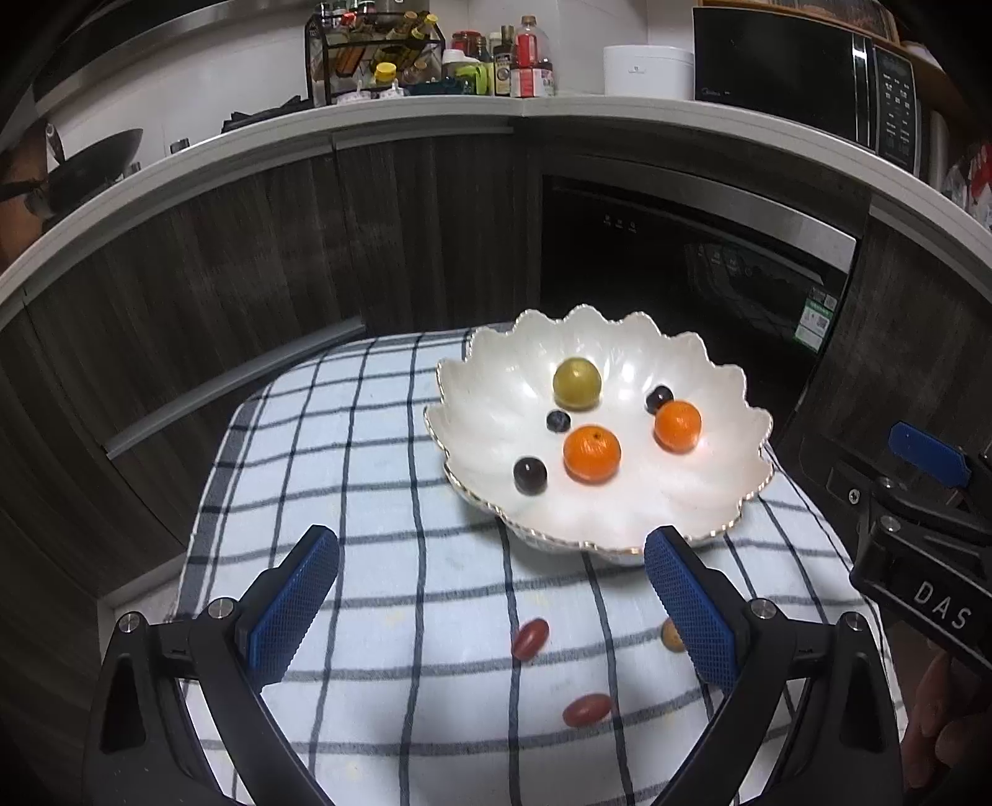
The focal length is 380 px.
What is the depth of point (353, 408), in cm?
39.2
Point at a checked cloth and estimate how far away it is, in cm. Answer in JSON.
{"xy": [404, 700], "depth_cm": 18.6}
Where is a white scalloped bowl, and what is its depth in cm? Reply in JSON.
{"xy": [497, 398], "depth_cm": 36.9}
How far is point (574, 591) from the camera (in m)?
0.24
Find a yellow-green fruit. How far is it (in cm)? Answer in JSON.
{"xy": [576, 384], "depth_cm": 35.1}
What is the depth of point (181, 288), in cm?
42.5
